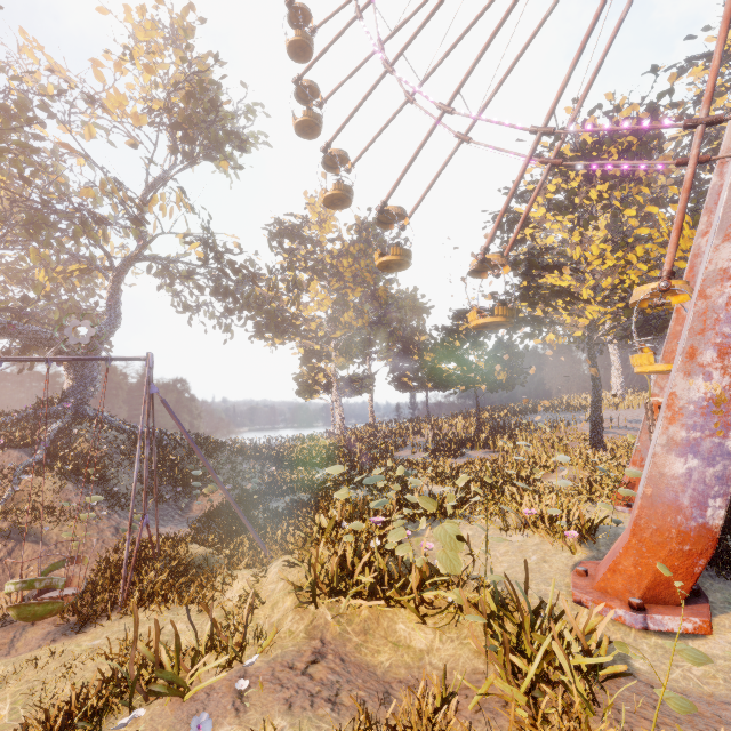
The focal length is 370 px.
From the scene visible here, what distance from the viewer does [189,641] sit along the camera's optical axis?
23.0 feet

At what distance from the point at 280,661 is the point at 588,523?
892 cm

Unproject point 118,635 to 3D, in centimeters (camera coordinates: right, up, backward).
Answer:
(-492, -537, -727)

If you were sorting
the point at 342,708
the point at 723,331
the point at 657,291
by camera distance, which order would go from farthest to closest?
the point at 657,291, the point at 723,331, the point at 342,708

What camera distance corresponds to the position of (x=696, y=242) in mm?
13047

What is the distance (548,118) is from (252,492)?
2077 centimetres

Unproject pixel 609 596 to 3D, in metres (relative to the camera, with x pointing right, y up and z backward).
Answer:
(4.88, -4.62, -7.31)

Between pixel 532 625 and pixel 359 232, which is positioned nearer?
pixel 532 625

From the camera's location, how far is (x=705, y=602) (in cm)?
695

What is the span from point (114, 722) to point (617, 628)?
817 centimetres

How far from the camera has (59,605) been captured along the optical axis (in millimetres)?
8234

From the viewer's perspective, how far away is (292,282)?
27391 mm

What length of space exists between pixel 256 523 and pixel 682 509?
13589 mm

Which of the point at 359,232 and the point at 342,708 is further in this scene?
the point at 359,232

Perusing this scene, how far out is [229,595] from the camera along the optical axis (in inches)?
341

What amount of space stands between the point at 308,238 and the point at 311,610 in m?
40.5

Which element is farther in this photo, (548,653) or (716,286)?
(716,286)

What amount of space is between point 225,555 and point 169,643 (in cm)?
599

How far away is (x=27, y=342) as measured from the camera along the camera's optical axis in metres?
21.5

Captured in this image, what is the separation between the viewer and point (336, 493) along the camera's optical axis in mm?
8336

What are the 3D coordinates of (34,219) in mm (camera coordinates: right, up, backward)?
(-19069, 8398, -21078)

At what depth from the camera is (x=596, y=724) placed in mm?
4191

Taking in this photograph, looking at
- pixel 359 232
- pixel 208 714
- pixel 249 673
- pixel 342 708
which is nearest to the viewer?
pixel 208 714
